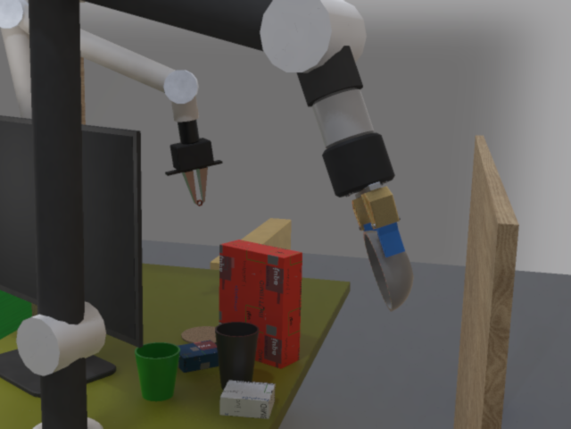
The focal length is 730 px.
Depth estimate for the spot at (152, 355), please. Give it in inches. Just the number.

50.7

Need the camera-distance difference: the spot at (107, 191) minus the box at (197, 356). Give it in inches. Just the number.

-8.1

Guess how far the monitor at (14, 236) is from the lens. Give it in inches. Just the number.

54.4

